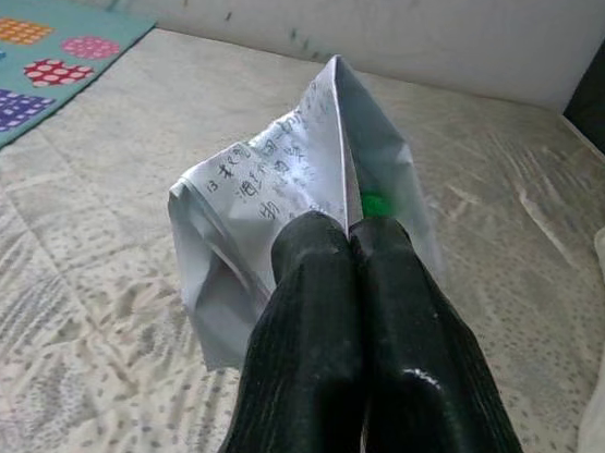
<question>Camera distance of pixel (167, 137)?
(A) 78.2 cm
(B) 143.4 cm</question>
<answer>(A) 78.2 cm</answer>
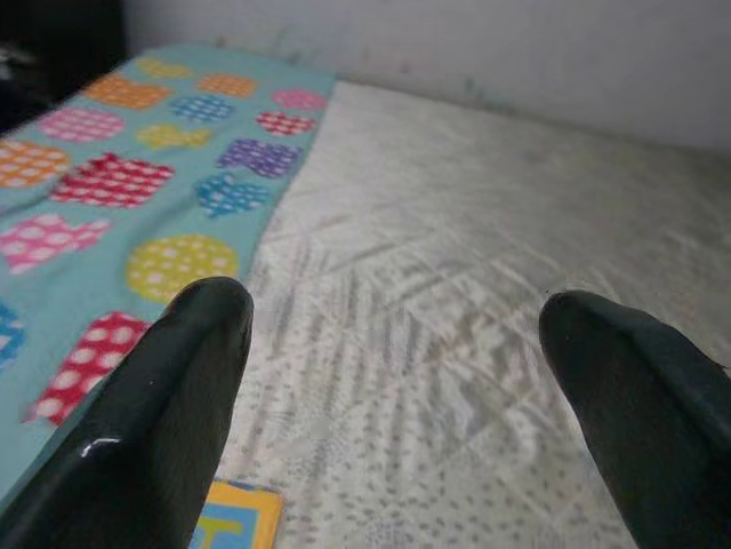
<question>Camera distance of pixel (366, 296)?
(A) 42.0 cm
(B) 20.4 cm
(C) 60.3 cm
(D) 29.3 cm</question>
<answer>(C) 60.3 cm</answer>
